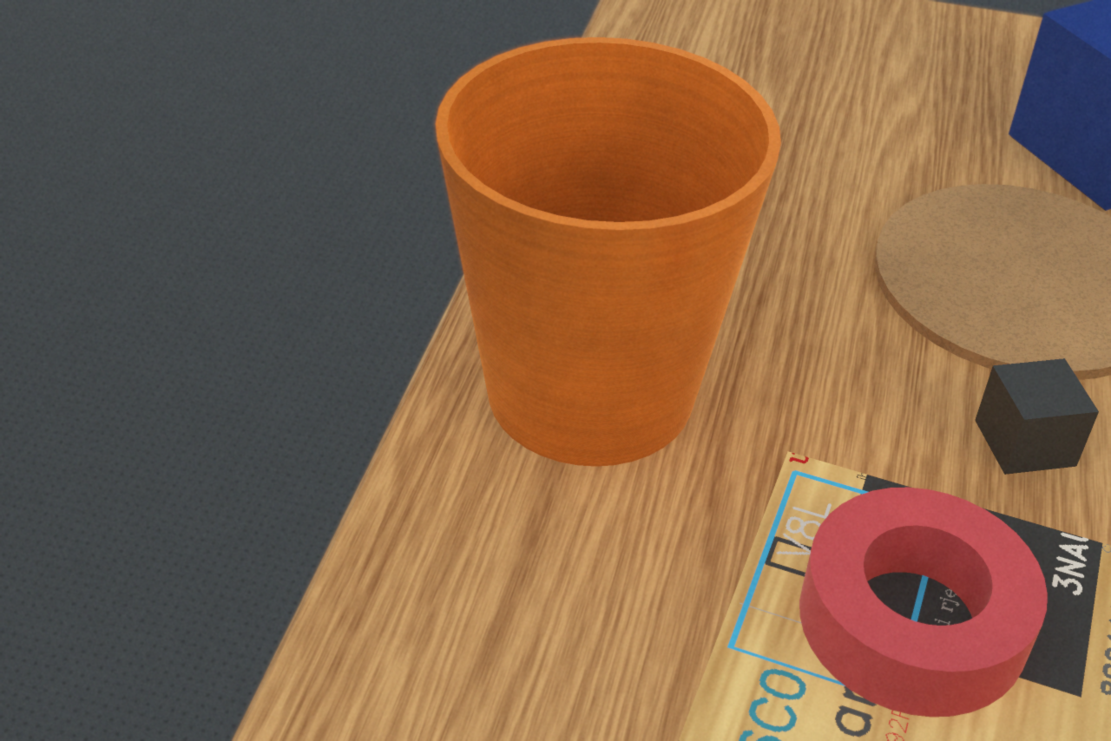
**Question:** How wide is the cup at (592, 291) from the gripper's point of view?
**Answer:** Approximately 78mm.

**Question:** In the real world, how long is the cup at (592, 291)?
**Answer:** Approximately 117mm.

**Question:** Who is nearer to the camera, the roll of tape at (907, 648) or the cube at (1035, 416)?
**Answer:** The roll of tape.

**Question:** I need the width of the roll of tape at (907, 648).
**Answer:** Approximately 57mm.

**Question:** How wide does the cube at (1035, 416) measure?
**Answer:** Approximately 35mm.

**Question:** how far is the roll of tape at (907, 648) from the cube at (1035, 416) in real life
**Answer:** Approximately 92mm.

